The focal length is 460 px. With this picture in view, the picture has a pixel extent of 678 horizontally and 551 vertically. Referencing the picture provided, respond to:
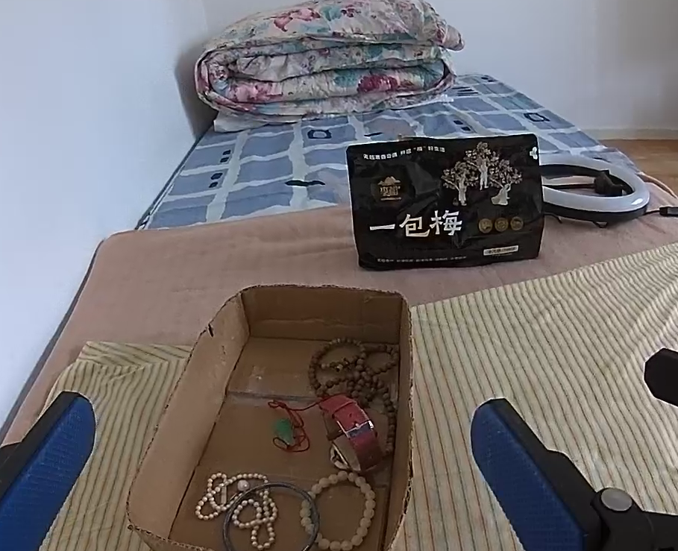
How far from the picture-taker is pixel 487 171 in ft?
1.705

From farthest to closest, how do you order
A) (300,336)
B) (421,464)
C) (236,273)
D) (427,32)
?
(427,32) → (236,273) → (300,336) → (421,464)

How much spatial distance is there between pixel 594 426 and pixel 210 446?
0.330 meters

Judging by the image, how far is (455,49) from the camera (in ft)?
3.894

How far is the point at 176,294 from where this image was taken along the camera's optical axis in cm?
56.5

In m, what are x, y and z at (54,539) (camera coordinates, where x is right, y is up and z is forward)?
(-0.226, -0.223, 0.280)

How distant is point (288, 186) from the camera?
32.65 inches

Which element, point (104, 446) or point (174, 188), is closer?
point (104, 446)

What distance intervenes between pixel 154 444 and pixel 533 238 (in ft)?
1.560

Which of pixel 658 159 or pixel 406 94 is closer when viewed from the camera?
pixel 406 94

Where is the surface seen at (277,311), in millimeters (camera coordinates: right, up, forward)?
(-61, -35, 453)

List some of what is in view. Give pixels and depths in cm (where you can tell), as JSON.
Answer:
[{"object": "dark bangle", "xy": [272, 522]}, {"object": "open cardboard box", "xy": [181, 407], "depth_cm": 33.8}, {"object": "red watch", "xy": [351, 421], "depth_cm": 31.0}, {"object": "folded floral quilt", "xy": [324, 60], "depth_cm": 115.5}, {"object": "black snack bag", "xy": [448, 201], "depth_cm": 53.6}, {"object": "cream bead bracelet", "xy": [341, 510]}]

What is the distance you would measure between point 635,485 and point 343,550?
23.5 cm

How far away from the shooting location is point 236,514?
0.983 ft

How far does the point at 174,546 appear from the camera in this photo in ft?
0.763

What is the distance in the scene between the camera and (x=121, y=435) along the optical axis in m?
0.367

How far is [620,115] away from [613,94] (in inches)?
4.41

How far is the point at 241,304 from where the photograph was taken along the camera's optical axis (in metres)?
0.449
